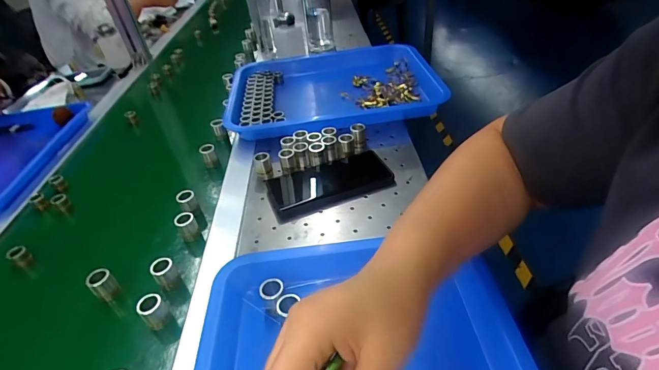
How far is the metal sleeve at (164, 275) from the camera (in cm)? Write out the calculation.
Edge pixels: (155, 259), (174, 286)
Physical size parallel to the image plane ~ 3.6 cm
Apparent size = sqrt((174 - 155)**2 + (286 - 259)**2) = 33 px
Focal length ~ 380 px
Depth = focal length * physical size / apparent size = 380 * 3.6 / 33 = 41.5 cm
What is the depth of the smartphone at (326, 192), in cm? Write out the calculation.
Edge pixels: (270, 204), (387, 165)
Physical size parallel to the image plane ~ 16.8 cm
Apparent size = sqrt((387 - 270)**2 + (204 - 165)**2) = 123 px
Depth = focal length * physical size / apparent size = 380 * 16.8 / 123 = 51.9 cm
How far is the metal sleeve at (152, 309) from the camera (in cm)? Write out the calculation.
Edge pixels: (137, 302), (163, 326)
Physical size parallel to the image plane ~ 3.6 cm
Apparent size = sqrt((163 - 137)**2 + (326 - 302)**2) = 35 px
Depth = focal length * physical size / apparent size = 380 * 3.6 / 35 = 39.1 cm
